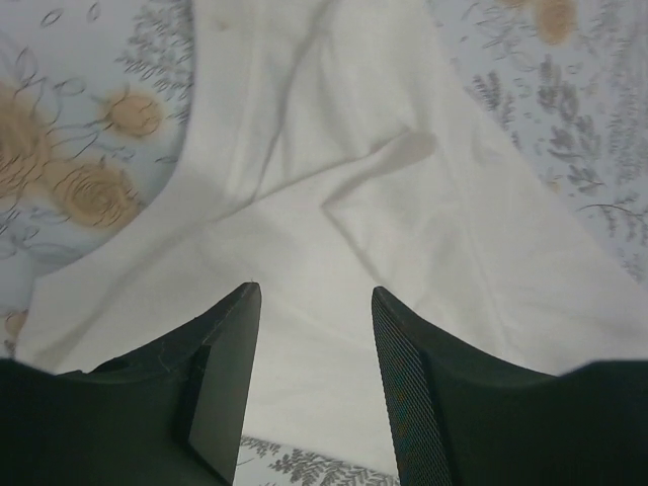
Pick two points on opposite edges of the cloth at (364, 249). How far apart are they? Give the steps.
Physical size ≈ 25.4 cm
Edges: (300, 447), (435, 32)
Size in the image = sqrt((435 - 300)^2 + (447 - 32)^2) = 436 px
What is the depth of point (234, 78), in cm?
17.5
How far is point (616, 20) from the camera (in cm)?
24.2
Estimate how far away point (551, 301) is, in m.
0.298
